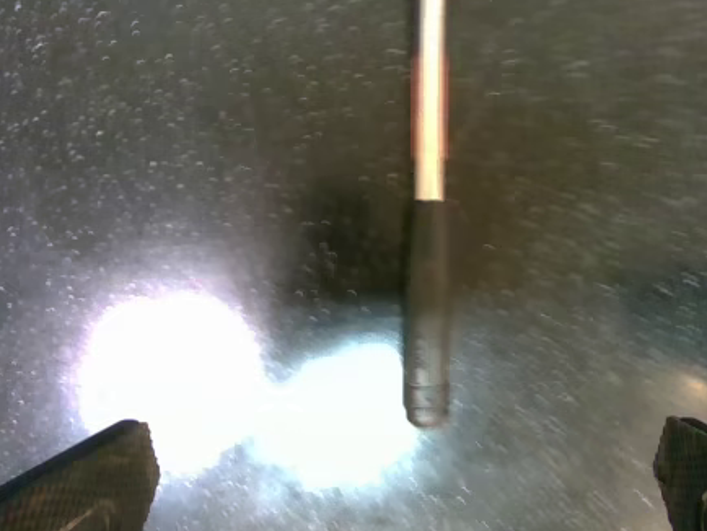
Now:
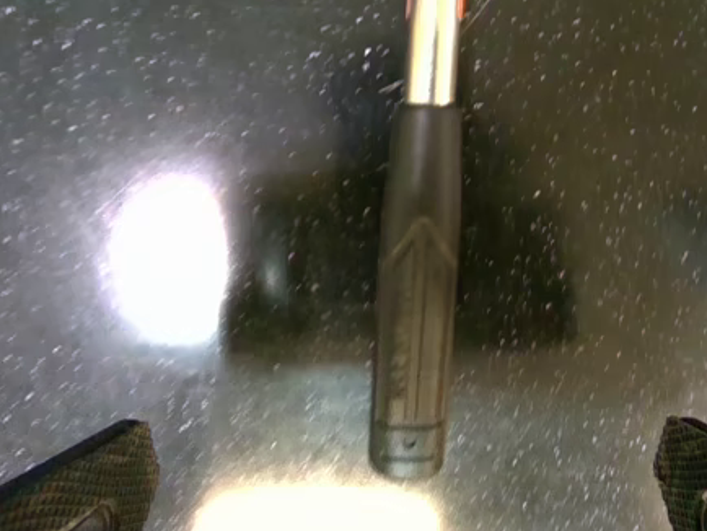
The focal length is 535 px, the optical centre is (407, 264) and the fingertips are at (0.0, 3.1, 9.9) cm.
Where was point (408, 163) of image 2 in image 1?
[425, 240]
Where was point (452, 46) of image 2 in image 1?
[444, 156]
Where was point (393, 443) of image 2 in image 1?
[418, 398]
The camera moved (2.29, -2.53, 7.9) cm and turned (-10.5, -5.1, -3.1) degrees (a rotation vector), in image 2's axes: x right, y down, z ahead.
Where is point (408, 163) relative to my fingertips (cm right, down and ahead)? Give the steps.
In image 1: (425, 240)
Lens distortion: small
Without the rotation = (425, 240) rotated by (10.5, 5.1, 3.1) degrees = (478, 142)
Parallax in x = 478 - 408 = 70 px
Pixels from centre = 478 - 407 = 71 px
Depth = (focal length · move right - pixels from centre · move ahead) / parallax = (535 · 2.29 - 71 · 7.9) / 70 = (1225.15 - 560.9) / 70 = 664.25 / 70 = 9.5 cm
Right of the camera = (x - centre x) · depth / focal length = (408 - 407) · 9.5 / 535 = 0.0 cm
Down from the camera = (y - centre y) · depth / focal length = (163 - 264) · 9.5 / 535 = -1.8 cm
From the fingertips = (right, down, depth) - fingertips = (0.0, -1.8, 9.5) - (0.0, 3.1, 9.9) = (0.0, -4.9, -0.4) cm
Between the fingers? no
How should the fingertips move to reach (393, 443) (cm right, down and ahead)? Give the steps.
In image 1: (418, 398)
Lens distortion: small
Without the rotation = (418, 398) rotated by (10.5, 5.1, 3.1) degrees = (460, 299)
Parallax in y = 299 - 443 = -144 px
Pixels from centre = 299 - 264 = 35 px
Depth = (focal length · move down - pixels from centre · move ahead) / parallax = (535 · (-2.53) - 35 · 7.9) / (-144) = (-1353.55 - 276.5) / (-144) = -1630.05 / (-144) = 11.3 cm
Right of the camera = (x - centre x) · depth / focal length = (393 - 407) · 11.3 / 535 = -0.3 cm
Down from the camera = (y - centre y) · depth / focal length = (443 - 264) · 11.3 / 535 = 3.8 cm
From the fingertips = (right, down, depth) - fingertips = (-0.3, 3.8, 11.3) - (0.0, 3.1, 9.9) = (-0.3, 0.7, 1.4) cm
Between the fingers? maybe
